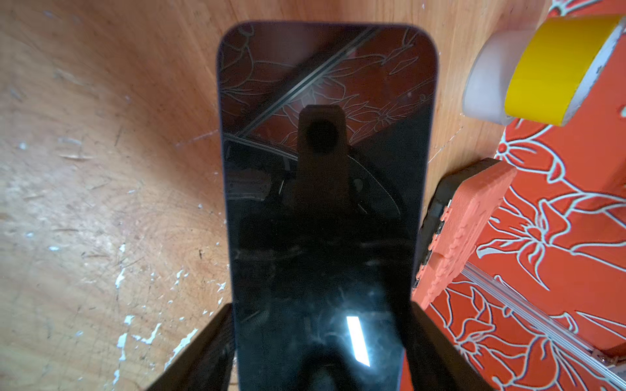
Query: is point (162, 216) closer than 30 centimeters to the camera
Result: Yes
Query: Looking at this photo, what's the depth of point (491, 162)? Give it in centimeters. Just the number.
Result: 39.0
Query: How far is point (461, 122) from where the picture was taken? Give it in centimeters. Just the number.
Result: 29.5
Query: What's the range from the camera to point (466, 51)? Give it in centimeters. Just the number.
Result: 23.0
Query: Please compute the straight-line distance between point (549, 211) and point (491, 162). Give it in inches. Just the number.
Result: 8.8
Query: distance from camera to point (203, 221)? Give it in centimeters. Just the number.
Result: 13.4
